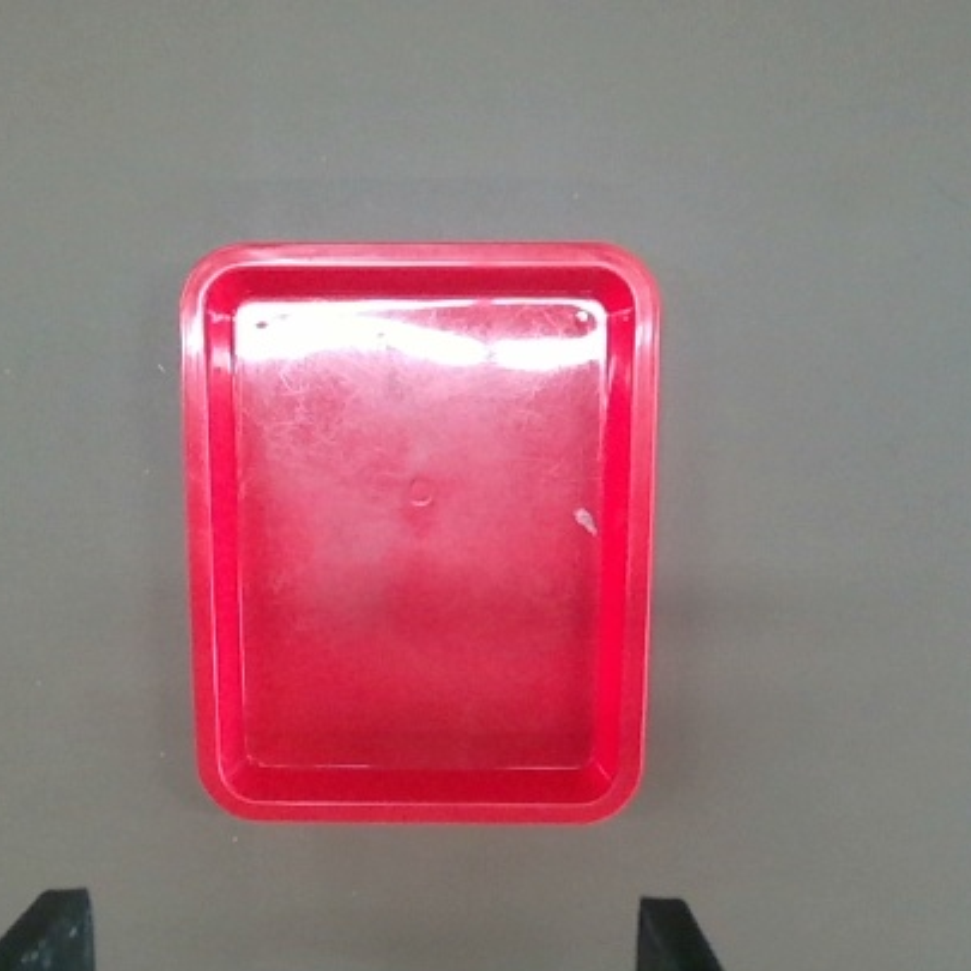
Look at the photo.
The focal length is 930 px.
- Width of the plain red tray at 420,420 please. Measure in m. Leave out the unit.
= 0.262
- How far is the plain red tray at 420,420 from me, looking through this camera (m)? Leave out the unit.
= 0.546
